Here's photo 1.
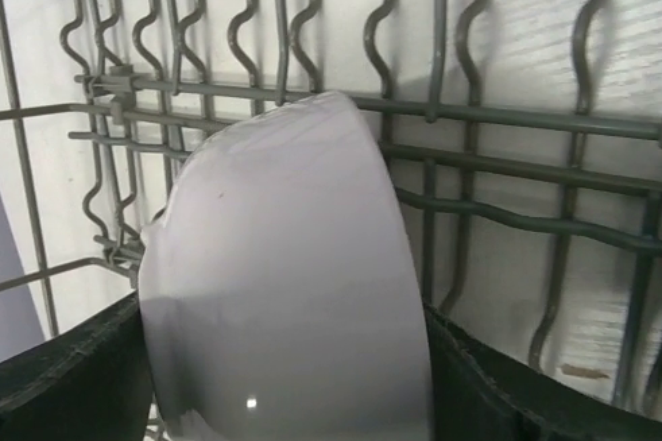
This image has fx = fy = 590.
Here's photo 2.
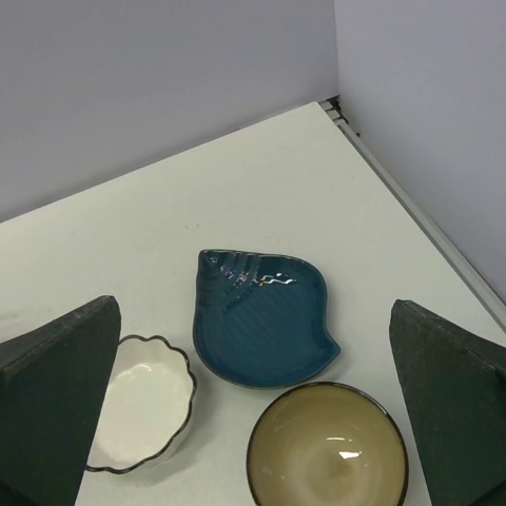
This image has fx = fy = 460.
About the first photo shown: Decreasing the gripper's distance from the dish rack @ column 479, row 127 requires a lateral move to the right.
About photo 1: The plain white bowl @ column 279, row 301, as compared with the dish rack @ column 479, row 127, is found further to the left in the image.
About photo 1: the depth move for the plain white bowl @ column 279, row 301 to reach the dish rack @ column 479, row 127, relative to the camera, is farther
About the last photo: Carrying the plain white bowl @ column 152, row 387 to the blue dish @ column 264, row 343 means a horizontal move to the right in the frame.
